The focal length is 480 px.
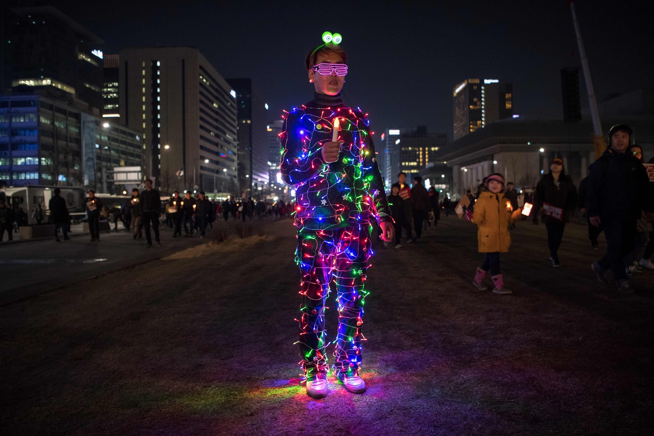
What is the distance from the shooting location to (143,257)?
37.9ft

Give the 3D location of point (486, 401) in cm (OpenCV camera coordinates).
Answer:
(93, 107, 282)

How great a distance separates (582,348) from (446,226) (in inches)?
840

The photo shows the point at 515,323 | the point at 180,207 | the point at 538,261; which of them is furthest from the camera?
the point at 180,207

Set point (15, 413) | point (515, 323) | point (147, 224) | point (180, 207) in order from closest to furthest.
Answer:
1. point (15, 413)
2. point (515, 323)
3. point (147, 224)
4. point (180, 207)

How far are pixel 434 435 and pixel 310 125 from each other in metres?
1.93

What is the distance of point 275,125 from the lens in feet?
15.7

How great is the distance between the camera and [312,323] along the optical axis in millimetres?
3107

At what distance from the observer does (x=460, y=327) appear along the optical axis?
177 inches

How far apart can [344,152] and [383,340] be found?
6.14ft

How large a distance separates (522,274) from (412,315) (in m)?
3.39

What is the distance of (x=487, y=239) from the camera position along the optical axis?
6.15 metres

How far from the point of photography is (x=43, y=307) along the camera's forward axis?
5969 mm

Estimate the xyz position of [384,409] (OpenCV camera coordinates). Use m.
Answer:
(0.32, 1.08, 2.72)

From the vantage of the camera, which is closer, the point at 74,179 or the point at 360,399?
the point at 360,399

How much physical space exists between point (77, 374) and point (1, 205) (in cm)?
1789

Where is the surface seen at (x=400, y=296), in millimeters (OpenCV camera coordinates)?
(935, 996, 6160)

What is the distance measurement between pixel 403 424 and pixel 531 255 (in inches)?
344

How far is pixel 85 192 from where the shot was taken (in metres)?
51.8

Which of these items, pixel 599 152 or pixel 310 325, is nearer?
pixel 310 325

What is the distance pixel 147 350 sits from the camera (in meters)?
4.03

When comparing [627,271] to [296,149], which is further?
[627,271]

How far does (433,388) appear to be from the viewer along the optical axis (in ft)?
9.98
